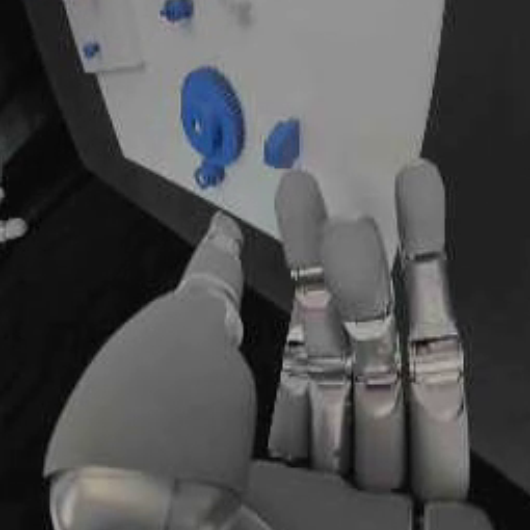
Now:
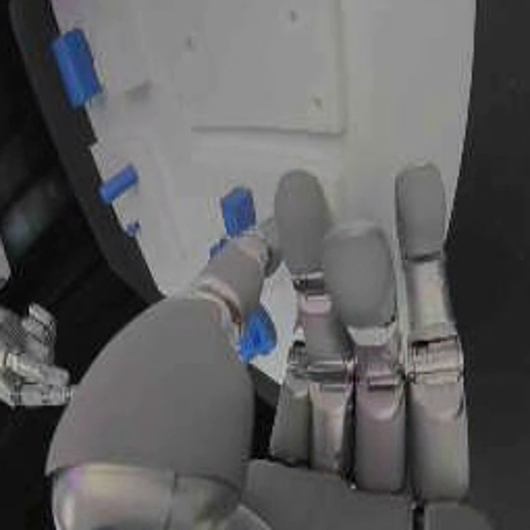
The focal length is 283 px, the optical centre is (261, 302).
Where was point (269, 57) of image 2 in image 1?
out of view
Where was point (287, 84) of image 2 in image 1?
out of view
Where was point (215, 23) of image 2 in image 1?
out of view
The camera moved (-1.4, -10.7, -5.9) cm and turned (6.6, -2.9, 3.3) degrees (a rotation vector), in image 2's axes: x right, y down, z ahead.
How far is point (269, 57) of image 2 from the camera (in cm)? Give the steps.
Match in image 1: out of view, so can't triangulate
Depth: about 11.6 cm
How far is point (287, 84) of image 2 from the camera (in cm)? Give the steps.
Match in image 1: out of view, so can't triangulate
Depth: about 11.9 cm
